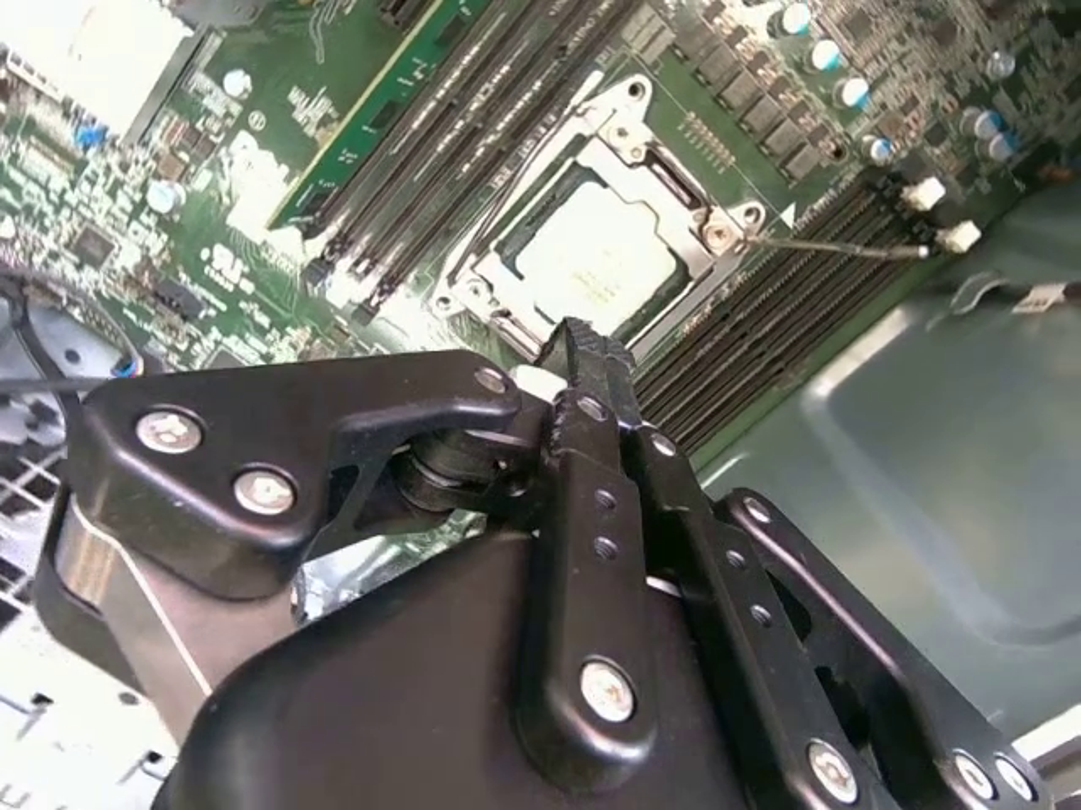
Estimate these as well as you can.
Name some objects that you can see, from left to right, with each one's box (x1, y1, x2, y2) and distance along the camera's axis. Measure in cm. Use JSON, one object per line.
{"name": "green motherboard", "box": [0, 0, 1081, 370], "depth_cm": 19.6}
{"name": "green RAM module", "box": [270, 0, 490, 228], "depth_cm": 18.1}

